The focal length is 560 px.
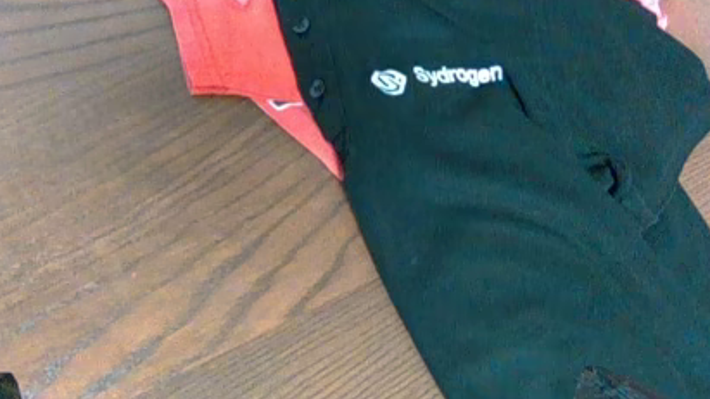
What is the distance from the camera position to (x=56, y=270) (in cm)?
28.9

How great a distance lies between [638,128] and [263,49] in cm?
25.3

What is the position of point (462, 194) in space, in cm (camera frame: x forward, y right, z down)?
(34.3, 6.3, -0.3)

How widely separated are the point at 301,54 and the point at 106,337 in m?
0.204

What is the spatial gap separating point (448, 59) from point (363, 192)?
10.7 cm

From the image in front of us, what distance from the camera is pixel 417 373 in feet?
1.058

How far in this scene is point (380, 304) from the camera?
330 mm

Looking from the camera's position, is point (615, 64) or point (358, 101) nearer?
point (358, 101)

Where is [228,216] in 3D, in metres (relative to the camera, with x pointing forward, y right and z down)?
(0.323, -0.074, 0.010)

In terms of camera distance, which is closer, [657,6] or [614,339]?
[614,339]

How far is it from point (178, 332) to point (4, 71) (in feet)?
0.622

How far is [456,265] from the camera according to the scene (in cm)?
33.4

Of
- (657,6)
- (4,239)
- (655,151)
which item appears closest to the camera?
(4,239)

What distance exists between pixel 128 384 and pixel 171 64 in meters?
0.194

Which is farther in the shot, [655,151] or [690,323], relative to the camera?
[655,151]

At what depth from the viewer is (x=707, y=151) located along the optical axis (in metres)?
0.431

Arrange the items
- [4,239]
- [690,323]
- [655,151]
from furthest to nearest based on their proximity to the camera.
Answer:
[655,151] → [690,323] → [4,239]

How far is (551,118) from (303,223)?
0.573 feet

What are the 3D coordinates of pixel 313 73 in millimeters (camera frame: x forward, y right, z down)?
(349, -27, -78)

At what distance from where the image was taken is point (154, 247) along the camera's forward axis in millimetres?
307

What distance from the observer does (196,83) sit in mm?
340

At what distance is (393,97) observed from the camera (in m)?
0.350

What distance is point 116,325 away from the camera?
0.948 ft
